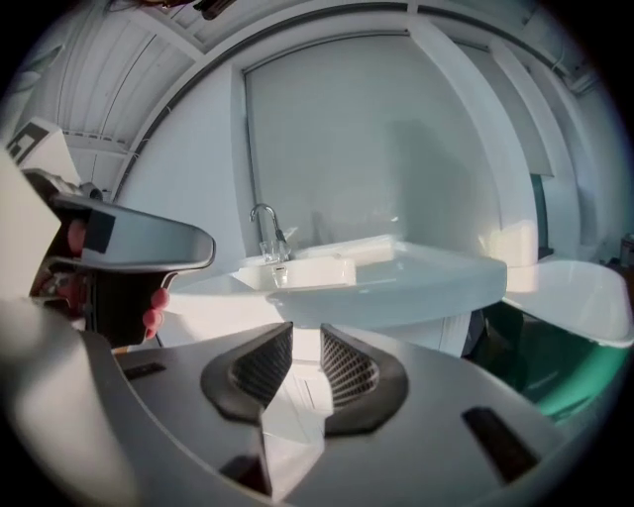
pixel (300, 143)/pixel (420, 182) closer to camera: Pixel (420, 182)
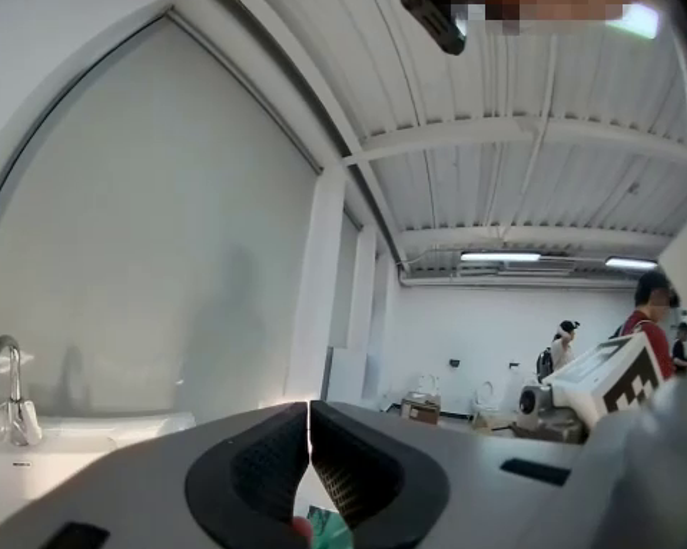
pixel (268, 345)/pixel (279, 219) closer to camera: Pixel (268, 345)
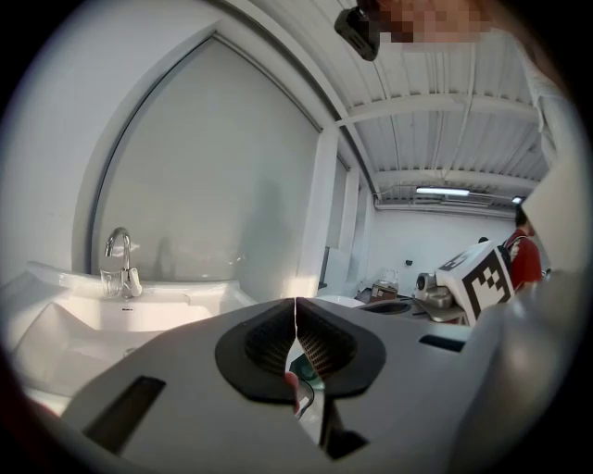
pixel (211, 275)/pixel (330, 223) closer to camera: Pixel (211, 275)
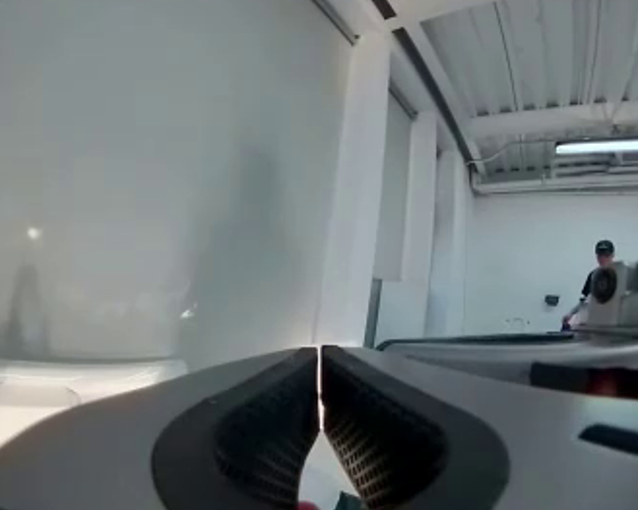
pixel (338, 156)/pixel (518, 61) closer to camera: Pixel (338, 156)
